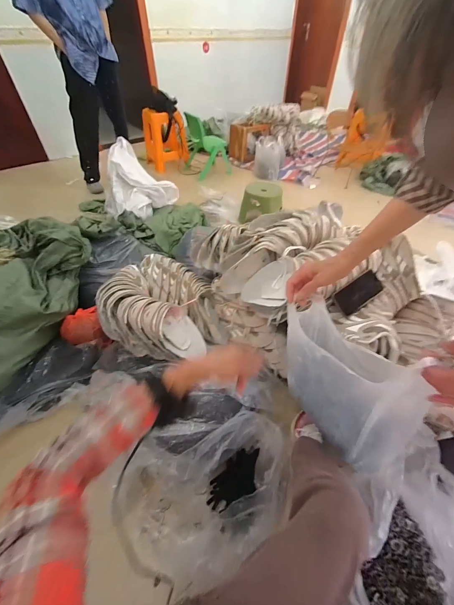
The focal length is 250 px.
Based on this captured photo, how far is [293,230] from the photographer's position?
0.83 m

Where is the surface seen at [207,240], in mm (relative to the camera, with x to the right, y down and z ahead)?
(-81, -255, 1041)

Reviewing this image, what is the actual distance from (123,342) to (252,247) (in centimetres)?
54.9

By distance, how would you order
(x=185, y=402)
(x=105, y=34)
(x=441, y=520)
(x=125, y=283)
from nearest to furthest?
(x=441, y=520)
(x=185, y=402)
(x=125, y=283)
(x=105, y=34)

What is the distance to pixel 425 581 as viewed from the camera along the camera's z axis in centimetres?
49.6

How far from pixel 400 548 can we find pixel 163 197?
6.777 ft

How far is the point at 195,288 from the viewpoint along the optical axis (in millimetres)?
1000

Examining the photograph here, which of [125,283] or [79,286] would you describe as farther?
[79,286]

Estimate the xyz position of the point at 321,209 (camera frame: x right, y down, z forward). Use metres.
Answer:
(0.363, -0.357, 0.970)

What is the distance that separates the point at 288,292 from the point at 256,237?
0.36 meters

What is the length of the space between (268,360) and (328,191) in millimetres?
2114

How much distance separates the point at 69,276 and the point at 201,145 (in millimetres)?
1884

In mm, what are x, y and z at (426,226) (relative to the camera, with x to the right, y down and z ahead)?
(1570, -601, 1999)

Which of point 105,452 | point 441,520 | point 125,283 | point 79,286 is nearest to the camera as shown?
point 105,452

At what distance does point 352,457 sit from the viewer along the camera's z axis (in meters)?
0.53

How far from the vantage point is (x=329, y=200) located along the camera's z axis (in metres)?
2.40

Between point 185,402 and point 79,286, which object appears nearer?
point 185,402

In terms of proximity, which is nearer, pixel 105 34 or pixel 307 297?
pixel 307 297

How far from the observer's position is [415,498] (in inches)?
22.36

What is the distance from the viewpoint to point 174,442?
72.2cm

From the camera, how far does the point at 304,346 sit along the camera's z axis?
0.56m

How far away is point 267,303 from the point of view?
811 millimetres

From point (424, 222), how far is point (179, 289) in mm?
2091
